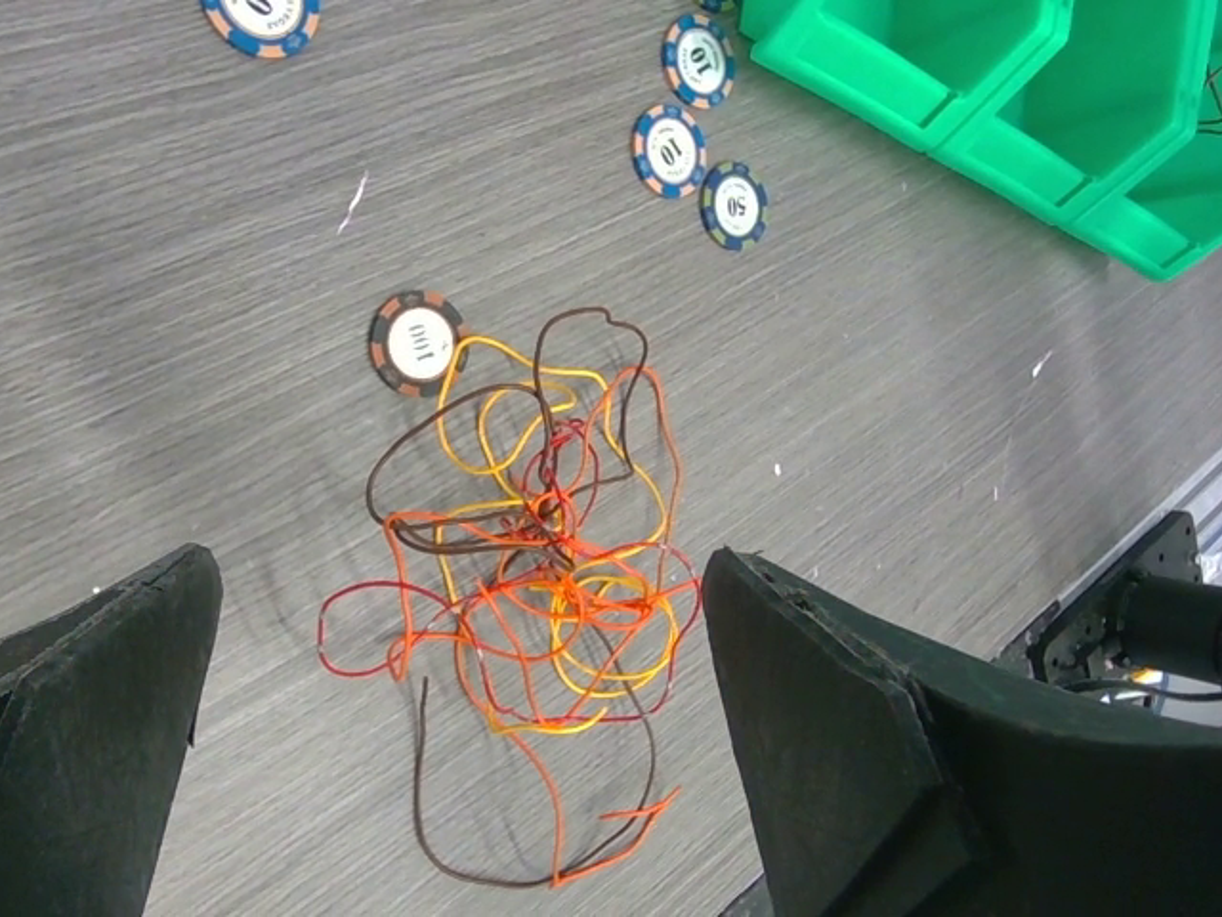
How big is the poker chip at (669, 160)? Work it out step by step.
Actual span ~ 4.0 cm
Edges: (669, 106), (669, 197)
Span in the image = 197 - 106 = 91 px
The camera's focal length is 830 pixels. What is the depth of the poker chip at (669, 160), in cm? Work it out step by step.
Distance from the camera = focal length * actual span / span in the image = 830 * 4.0 / 91 = 36.5 cm
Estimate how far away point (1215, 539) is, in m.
0.632
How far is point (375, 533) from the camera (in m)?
0.312
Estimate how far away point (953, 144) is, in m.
0.400
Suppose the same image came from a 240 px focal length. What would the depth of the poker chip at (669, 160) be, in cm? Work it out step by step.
Distance from the camera = focal length * actual span / span in the image = 240 * 4.0 / 91 = 10.5 cm
